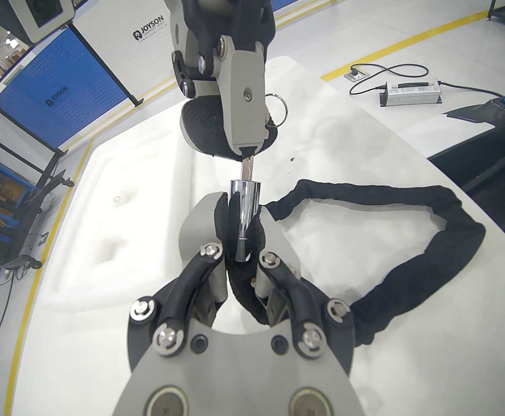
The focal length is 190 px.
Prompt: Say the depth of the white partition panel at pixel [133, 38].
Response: 2.110 meters

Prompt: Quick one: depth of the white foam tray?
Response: 0.248 meters

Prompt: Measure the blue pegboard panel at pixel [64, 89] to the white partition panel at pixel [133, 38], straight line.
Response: 1.159 meters

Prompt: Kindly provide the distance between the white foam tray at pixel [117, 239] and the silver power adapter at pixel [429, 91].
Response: 1.457 meters

